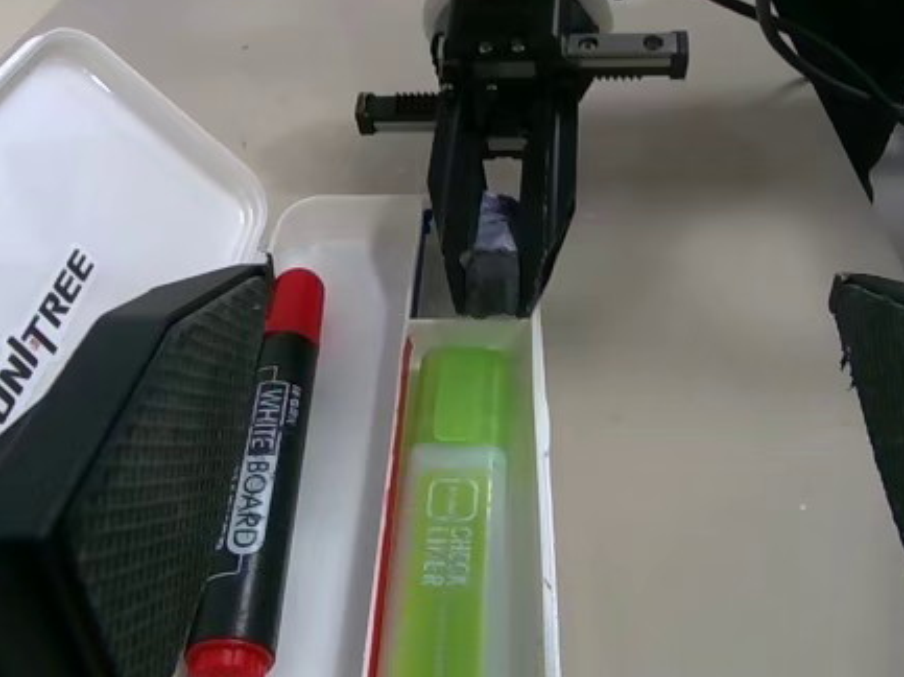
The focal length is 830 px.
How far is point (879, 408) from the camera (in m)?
0.091
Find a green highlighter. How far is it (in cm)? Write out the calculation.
Position in the image: (445, 623)
Endpoints: (395, 545), (504, 546)
Apparent size = √((504 - 395)² + (546 - 545)²) = 109 px
Physical size ≈ 2.5 cm
Distance from the camera = focal length · physical size / apparent size = 830 · 2.5 / 109 = 19.0 cm
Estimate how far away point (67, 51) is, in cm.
23.2
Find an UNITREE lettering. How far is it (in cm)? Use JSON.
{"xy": [32, 345], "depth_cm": 18.8}
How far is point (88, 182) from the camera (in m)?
0.222
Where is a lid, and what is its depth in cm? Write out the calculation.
Position in the image: (464, 400)
Endpoints: (420, 393), (510, 398)
Apparent size = √((510 - 420)² + (398 - 393)²) = 90 px
Physical size ≈ 2.4 cm
Distance from the camera = focal length · physical size / apparent size = 830 · 2.4 / 90 = 22.1 cm
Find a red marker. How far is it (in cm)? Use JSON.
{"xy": [232, 640], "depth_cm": 17.1}
